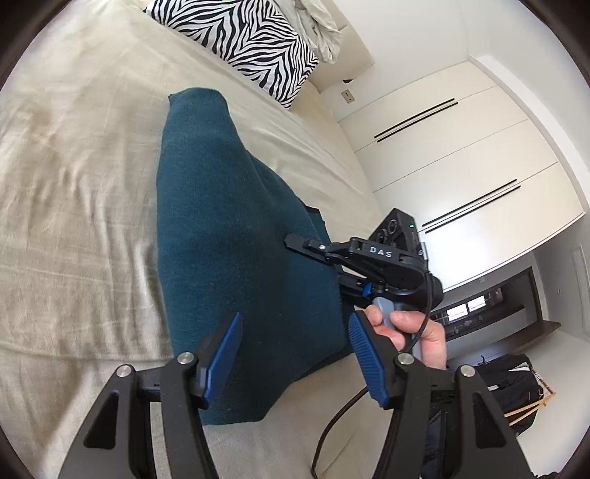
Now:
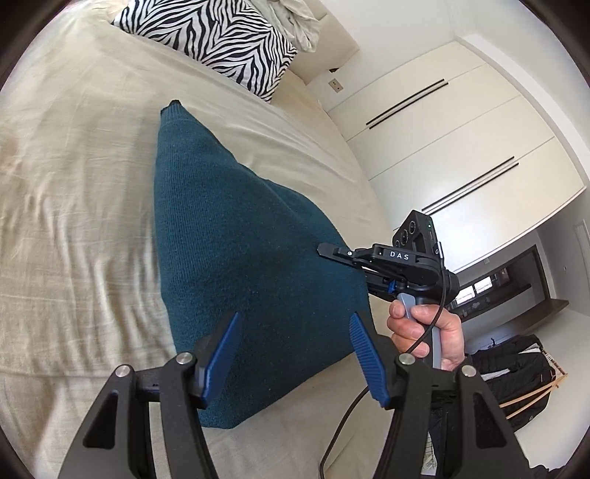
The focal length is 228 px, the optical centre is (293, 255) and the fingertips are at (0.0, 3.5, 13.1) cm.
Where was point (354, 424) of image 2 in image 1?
[350, 428]
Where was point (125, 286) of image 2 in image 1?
[156, 272]
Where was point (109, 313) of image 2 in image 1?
[148, 298]
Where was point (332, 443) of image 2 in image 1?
[318, 450]
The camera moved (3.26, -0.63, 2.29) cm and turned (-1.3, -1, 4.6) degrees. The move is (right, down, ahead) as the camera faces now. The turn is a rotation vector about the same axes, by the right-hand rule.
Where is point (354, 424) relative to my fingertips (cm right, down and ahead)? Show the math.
In image 1: (350, 428)
Lens distortion: too large to triangulate
Depth by eye ≈ 25.9 cm
Right of the camera ≈ 9.1 cm
Down from the camera ≈ 25.0 cm
Offset = (right, down, depth) - fingertips = (9.1, 25.0, 25.9) - (0.0, 3.5, 13.1) = (9.1, 21.5, 12.8) cm
Between the fingers? no
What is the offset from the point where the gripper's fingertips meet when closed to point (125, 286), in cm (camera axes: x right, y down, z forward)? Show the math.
In image 1: (156, 272)
Lens distortion: too large to triangulate
Depth by eye ≈ 14.6 cm
Right of the camera ≈ -13.6 cm
Down from the camera ≈ 2.5 cm
Offset = (right, down, depth) - fingertips = (-13.6, 2.5, 14.6) - (0.0, 3.5, 13.1) = (-13.6, -1.0, 1.5) cm
Between the fingers? no
